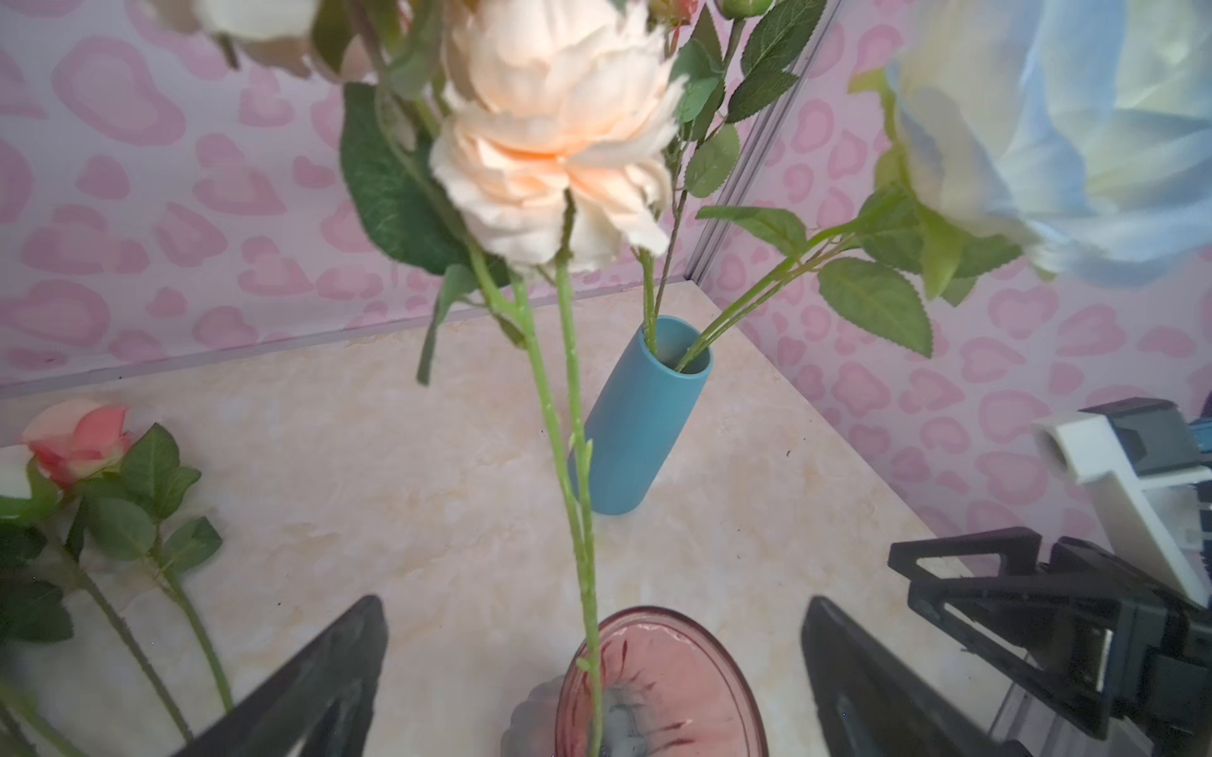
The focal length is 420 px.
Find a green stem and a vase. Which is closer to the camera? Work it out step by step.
Green stem: at (120, 629), depth ≈ 31.7 cm
Vase: at (650, 395), depth ≈ 35.9 cm
Comparison: 31.7 < 35.9
Closer to the camera: green stem
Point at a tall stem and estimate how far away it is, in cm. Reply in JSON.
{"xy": [174, 592], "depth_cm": 33.9}
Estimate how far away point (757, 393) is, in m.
0.70
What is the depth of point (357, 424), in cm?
47.5
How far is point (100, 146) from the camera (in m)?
0.35
